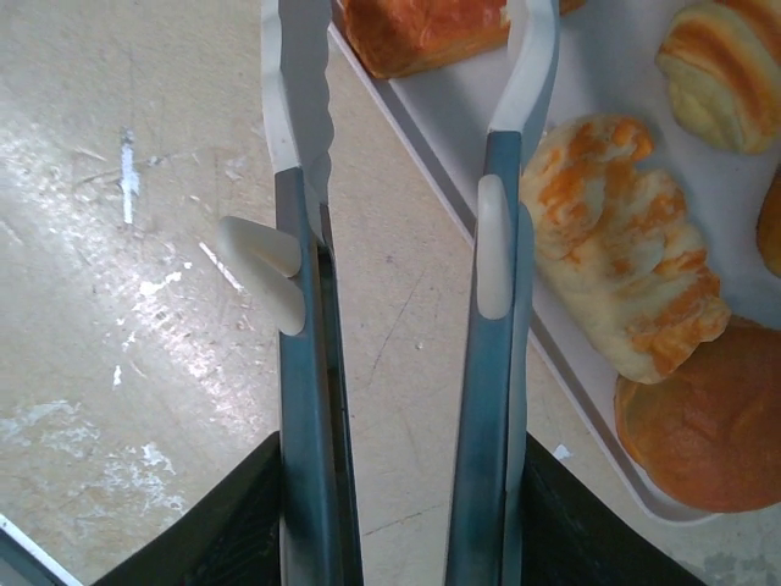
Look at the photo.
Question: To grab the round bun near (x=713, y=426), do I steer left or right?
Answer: Right

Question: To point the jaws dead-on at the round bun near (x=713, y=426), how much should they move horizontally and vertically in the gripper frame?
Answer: 5.2 inches to the right and 2.7 inches down

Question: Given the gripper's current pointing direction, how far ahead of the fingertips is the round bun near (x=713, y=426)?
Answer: 3.2 inches

